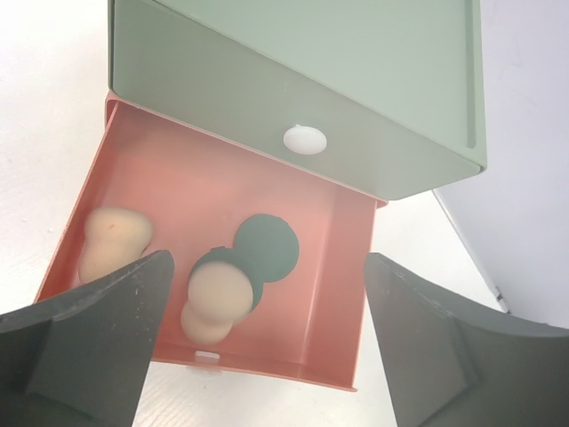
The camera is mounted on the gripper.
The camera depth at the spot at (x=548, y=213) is 456 millimeters.
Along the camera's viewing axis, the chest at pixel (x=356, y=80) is 146 millimeters out.
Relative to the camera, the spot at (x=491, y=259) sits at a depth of 546 millimeters.
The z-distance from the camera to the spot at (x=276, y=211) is 276 millimeters.
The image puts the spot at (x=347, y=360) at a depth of 234 millimeters.
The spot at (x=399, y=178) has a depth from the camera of 198 millimeters.
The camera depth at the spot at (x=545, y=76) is 386 millimeters.
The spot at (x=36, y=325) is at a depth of 70 millimeters.
